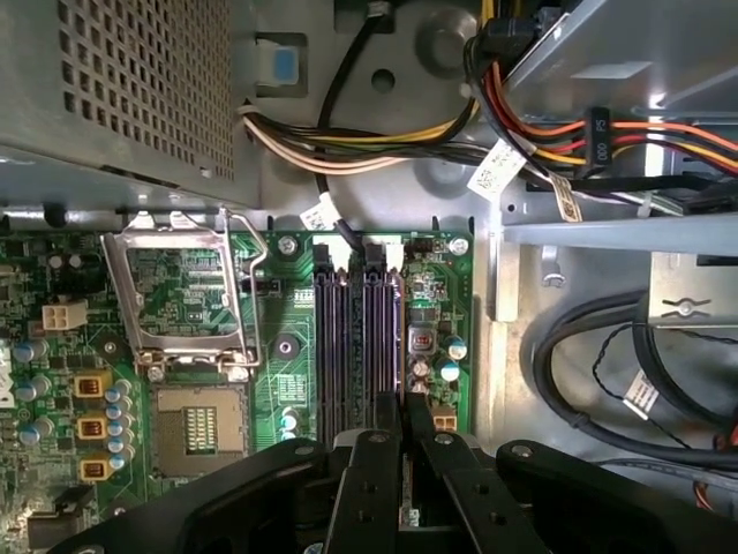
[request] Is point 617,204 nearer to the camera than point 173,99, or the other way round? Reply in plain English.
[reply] Point 173,99 is nearer.
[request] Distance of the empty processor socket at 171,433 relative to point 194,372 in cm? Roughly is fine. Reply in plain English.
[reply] Just about 3 cm.
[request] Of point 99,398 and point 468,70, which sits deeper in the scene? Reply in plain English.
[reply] It would be point 99,398.
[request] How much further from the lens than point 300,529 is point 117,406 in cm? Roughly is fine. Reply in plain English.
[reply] Estimated 9 cm.
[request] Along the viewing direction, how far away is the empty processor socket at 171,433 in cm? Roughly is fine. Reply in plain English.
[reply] Looks like 20 cm.
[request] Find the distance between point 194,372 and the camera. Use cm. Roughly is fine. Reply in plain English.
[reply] Looks like 19 cm.
